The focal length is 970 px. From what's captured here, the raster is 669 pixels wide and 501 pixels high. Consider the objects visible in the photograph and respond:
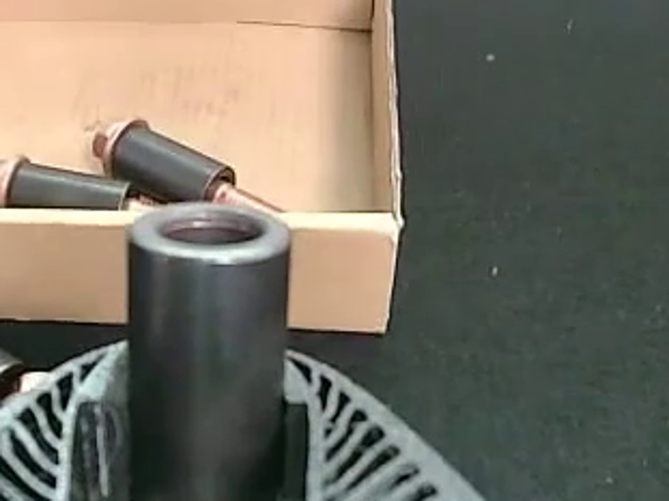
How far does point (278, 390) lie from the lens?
0.121 meters

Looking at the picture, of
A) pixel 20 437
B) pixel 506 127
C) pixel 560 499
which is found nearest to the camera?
pixel 20 437

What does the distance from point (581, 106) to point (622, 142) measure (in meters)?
0.022

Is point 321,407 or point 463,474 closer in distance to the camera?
point 321,407

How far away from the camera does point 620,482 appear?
9.93 inches

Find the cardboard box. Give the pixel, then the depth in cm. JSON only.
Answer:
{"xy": [89, 267], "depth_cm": 25.6}

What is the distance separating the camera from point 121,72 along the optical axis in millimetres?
344

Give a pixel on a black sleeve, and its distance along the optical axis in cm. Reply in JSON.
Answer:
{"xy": [209, 355], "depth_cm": 11.3}

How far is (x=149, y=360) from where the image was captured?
115 mm

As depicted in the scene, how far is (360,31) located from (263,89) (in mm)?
46

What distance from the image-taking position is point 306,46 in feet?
1.159

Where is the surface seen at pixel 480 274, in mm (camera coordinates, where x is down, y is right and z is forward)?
(7, 44, 301)

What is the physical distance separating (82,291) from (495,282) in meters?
0.122

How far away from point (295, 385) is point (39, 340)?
0.559 ft

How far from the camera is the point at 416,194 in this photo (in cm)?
32.5

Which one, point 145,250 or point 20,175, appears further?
point 20,175

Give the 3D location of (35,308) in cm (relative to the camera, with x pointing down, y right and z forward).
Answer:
(1.7, -8.5, 27.2)

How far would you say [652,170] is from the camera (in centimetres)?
33.3

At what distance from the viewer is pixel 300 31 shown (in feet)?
1.175
